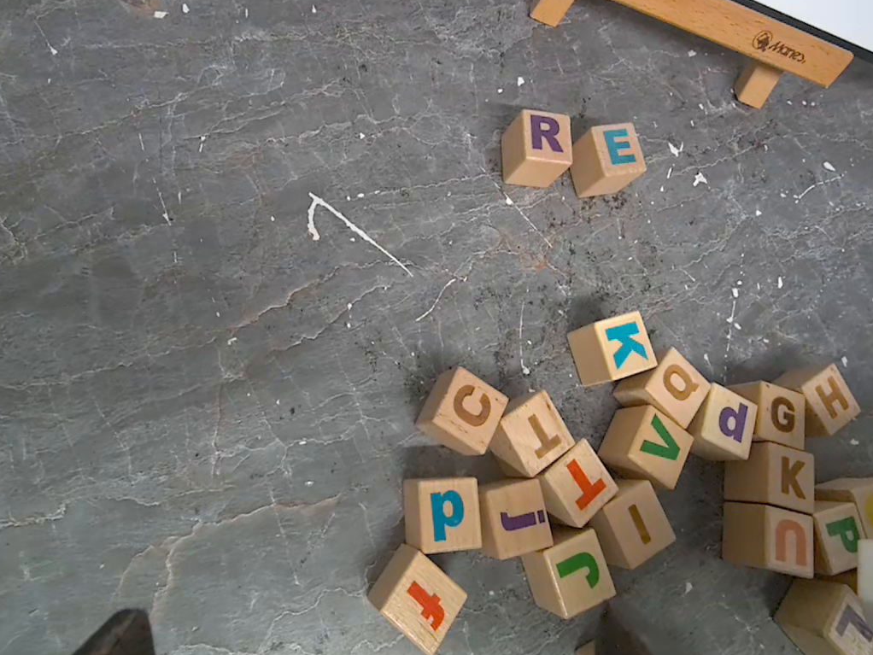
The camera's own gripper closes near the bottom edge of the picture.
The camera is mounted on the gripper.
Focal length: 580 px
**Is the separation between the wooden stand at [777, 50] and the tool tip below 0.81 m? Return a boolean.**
true

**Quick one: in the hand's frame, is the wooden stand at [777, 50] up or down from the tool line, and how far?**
up by 0.069 m

